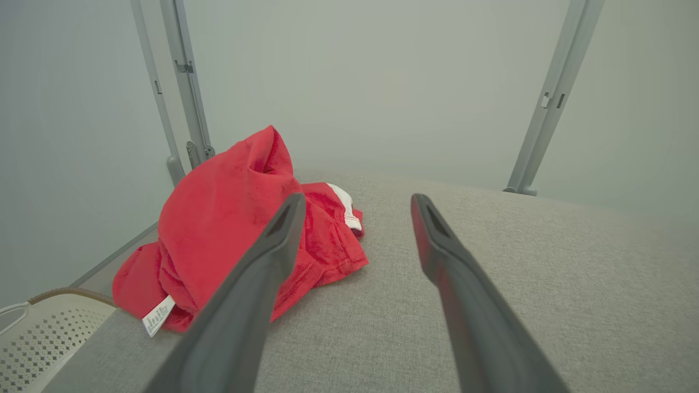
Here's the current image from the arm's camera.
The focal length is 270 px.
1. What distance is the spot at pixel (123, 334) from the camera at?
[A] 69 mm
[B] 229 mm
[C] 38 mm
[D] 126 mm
[B] 229 mm
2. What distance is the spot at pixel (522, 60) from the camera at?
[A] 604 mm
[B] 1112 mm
[A] 604 mm
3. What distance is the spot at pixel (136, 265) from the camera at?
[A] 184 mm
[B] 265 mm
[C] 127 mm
[B] 265 mm
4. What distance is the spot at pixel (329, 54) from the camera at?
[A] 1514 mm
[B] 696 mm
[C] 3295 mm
[B] 696 mm
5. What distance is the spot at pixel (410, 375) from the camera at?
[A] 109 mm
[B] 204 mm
[B] 204 mm
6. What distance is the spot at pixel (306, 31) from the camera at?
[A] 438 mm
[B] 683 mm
[B] 683 mm
